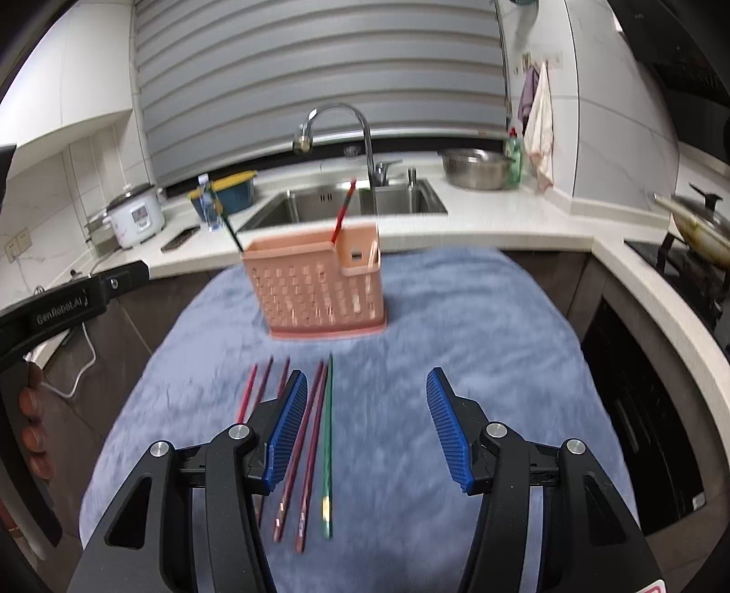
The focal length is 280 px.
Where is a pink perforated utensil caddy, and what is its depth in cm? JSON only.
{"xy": [315, 287], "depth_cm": 36.7}
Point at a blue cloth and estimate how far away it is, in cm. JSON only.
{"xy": [467, 311], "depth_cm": 41.5}
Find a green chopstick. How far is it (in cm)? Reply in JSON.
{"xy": [328, 386], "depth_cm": 33.7}
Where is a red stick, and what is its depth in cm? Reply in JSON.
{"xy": [277, 530], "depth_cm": 19.5}
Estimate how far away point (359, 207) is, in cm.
101.9
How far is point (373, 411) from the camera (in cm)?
30.2
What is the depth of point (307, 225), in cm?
66.8
